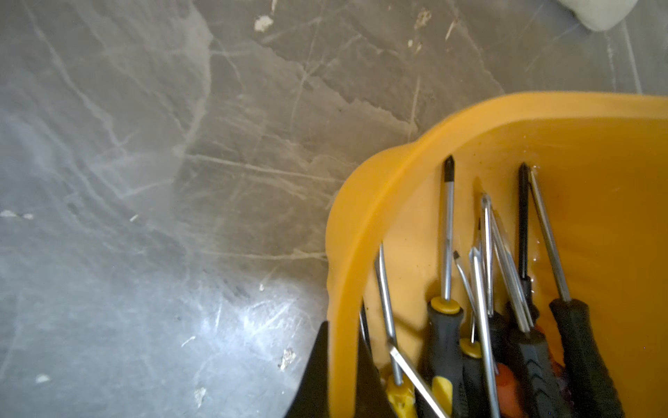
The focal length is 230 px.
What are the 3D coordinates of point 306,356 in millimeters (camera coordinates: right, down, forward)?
(-15, 73, 121)

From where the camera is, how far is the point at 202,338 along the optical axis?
10.6 cm

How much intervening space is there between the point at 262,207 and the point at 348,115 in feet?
0.178

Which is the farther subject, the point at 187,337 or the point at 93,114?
the point at 187,337

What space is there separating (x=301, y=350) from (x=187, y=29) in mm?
139

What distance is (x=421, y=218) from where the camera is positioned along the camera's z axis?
124mm

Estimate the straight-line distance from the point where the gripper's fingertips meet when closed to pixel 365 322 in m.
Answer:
0.029

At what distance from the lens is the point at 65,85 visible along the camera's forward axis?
79 mm

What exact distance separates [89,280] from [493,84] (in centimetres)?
19.9

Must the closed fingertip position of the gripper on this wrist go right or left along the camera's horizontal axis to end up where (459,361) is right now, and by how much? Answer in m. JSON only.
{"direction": "right", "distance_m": 0.067}

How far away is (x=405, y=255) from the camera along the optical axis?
0.410 feet

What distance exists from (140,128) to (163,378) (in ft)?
0.332

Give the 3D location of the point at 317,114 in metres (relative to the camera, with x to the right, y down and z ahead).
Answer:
(-0.008, -0.036, 0.102)

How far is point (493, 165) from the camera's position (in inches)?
5.04

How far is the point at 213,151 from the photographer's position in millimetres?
94

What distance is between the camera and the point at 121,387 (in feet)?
0.331

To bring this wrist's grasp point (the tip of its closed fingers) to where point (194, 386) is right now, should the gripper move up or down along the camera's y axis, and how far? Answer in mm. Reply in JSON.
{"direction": "down", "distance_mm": 29}

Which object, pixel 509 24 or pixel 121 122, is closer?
pixel 121 122

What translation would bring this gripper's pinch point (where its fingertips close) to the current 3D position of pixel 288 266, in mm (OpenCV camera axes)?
(-22, -23, 15)

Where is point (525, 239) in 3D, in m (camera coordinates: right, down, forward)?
(0.112, 0.020, 0.137)

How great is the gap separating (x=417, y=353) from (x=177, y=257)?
0.432 ft

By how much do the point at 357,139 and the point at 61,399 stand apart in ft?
0.527

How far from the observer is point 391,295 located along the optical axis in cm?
12.6

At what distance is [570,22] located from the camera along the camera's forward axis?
0.125 metres
